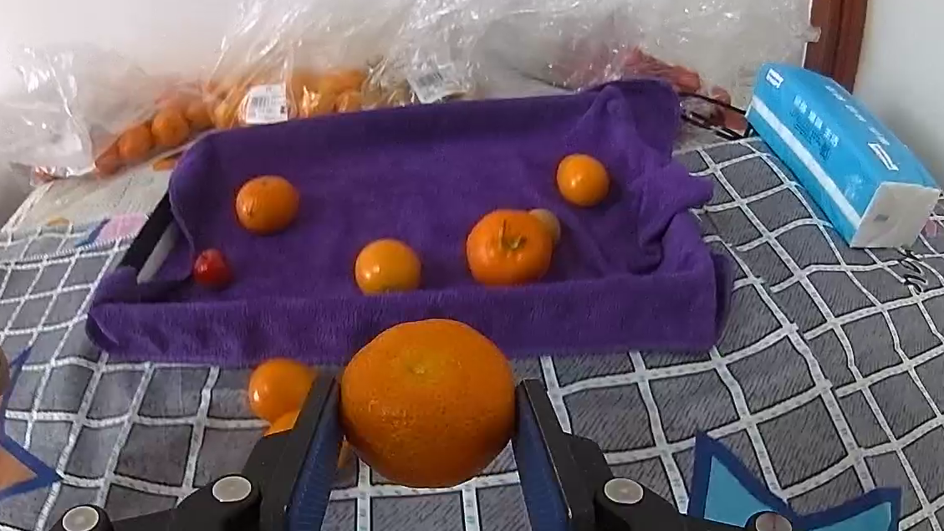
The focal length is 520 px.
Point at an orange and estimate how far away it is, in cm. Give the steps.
Position in the image: (429, 392)
Edges: (340, 403), (514, 403)
Span in pixels = 514 − 340 = 174 px
True span ≈ 3.7 cm
Distance from the camera = focal length × true span ÷ span in pixels = 520 × 3.7 ÷ 174 = 11.1 cm
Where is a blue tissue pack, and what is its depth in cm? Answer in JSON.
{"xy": [861, 177], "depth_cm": 22.7}
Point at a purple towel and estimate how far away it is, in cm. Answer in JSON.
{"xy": [634, 278], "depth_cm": 21.6}
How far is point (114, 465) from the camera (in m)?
0.201
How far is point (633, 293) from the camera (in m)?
0.215
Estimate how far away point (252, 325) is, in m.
0.233
